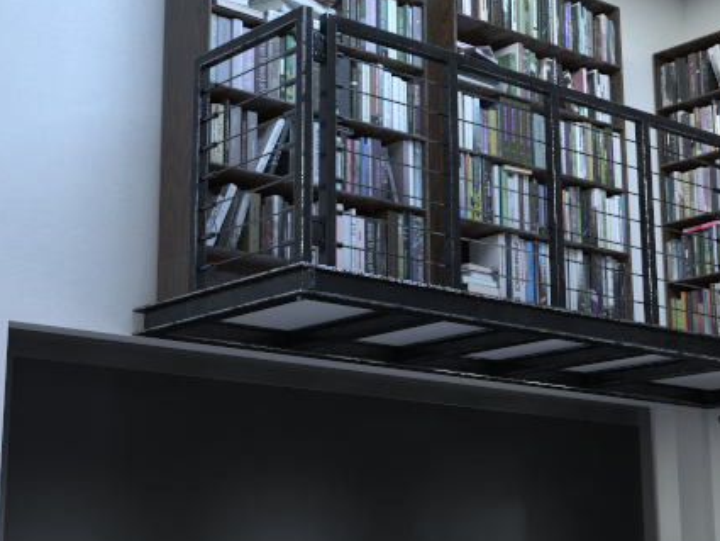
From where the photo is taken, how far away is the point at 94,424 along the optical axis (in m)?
5.14

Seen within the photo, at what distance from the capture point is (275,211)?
5.32 metres

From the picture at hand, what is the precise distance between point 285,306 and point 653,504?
2.66m

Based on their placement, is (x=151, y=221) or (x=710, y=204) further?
(x=710, y=204)

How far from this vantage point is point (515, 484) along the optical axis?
252 inches

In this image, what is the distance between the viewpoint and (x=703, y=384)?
687 cm

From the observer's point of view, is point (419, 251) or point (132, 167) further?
point (419, 251)

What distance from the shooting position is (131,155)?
17.3 ft

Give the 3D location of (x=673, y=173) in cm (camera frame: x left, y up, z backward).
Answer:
(-150, 46, -718)

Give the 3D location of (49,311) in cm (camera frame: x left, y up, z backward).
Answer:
(103, -13, -498)

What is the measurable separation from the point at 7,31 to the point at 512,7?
2.27 meters

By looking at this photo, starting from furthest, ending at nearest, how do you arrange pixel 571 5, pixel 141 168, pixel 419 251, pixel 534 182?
1. pixel 571 5
2. pixel 534 182
3. pixel 419 251
4. pixel 141 168

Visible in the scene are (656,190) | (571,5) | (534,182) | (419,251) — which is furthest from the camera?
(656,190)

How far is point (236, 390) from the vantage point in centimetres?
555

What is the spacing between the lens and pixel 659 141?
7.24 meters

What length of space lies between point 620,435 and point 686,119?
1.54m

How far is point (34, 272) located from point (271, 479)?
48.9 inches

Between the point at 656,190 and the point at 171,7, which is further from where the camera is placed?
the point at 656,190

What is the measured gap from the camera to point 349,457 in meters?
5.85

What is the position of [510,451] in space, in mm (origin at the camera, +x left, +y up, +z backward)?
(-642, -771, -6418)

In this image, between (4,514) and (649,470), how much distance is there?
3.26 meters

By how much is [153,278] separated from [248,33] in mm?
952

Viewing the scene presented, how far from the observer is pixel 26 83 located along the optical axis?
5.06 m
